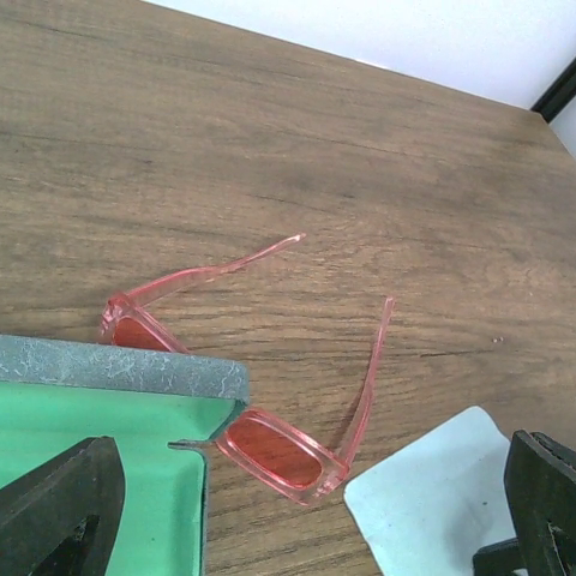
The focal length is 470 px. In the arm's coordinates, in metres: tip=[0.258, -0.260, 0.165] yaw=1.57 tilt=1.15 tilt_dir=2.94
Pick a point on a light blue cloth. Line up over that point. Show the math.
Light blue cloth: at (431, 504)
Where the gripper would land: (175, 569)
Error right in the picture ≈ 0.143 m
Error up in the picture ≈ 0.041 m
Picture right, in the arm's axes = (cos(yaw), sin(yaw)) = (cos(1.57), sin(1.57)) = (0.001, 1.000)
Picture up, in the arm's axes = (-sin(yaw), cos(yaw)) = (-1.000, 0.001)
Move = error right × picture right + error up × picture up = 0.143 × (0.001, 1.000) + 0.041 × (-1.000, 0.001) = (-0.041, 0.143) m
Goal = tip + move = (0.258, -0.260) + (-0.041, 0.143) = (0.217, -0.117) m
Length of the move = √((-0.041)² + 0.143²) = 0.149 m
Lined up already (within 0.02 m)? 0.149 ≥ 0.02, so no
